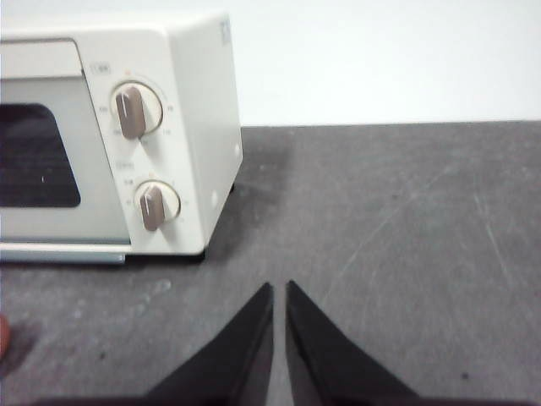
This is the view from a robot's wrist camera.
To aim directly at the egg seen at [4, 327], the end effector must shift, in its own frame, down.
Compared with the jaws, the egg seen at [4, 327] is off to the left.
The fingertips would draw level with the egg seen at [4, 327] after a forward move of 11.2 centimeters.
